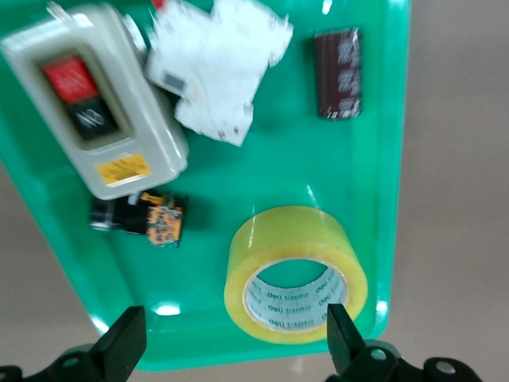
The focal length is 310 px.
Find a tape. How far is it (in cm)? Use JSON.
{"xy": [278, 314], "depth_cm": 26.9}
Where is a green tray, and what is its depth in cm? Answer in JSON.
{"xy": [297, 158], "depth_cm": 23.5}
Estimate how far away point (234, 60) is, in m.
0.17
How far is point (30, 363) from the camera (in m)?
0.34
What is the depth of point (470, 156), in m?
0.24
